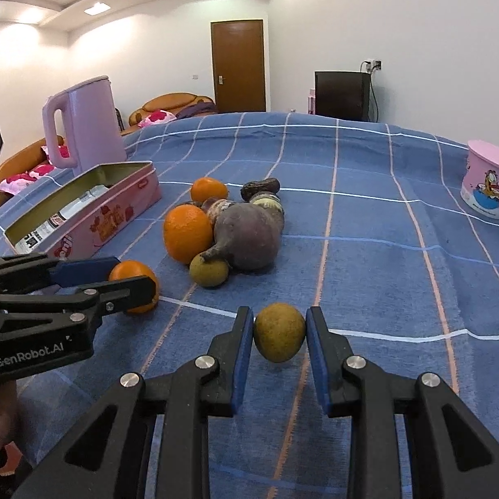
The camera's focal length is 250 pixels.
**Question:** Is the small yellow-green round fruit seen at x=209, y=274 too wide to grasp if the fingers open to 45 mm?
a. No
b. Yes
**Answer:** a

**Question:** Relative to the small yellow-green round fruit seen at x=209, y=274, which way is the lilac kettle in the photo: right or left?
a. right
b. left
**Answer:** b

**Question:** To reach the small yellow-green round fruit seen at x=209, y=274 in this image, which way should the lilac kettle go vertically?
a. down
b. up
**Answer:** a

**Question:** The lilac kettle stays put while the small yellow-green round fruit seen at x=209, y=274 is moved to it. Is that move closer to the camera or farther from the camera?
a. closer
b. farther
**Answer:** b

